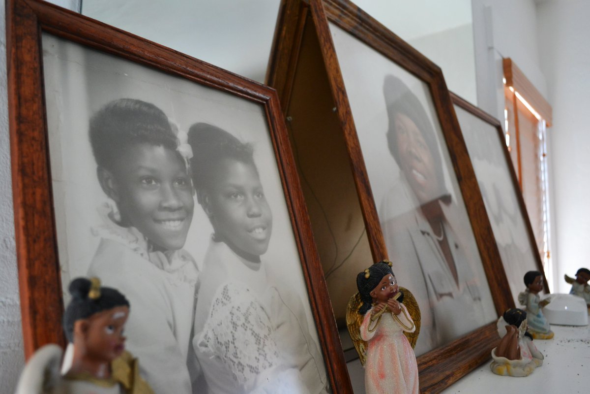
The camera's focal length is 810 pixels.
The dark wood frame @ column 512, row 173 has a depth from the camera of 95.9 centimeters.
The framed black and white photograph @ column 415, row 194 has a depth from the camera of 65.6 centimeters.
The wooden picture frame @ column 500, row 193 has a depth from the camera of 88.4 centimeters.
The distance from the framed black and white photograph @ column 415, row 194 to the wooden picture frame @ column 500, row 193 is 26.2 centimeters.
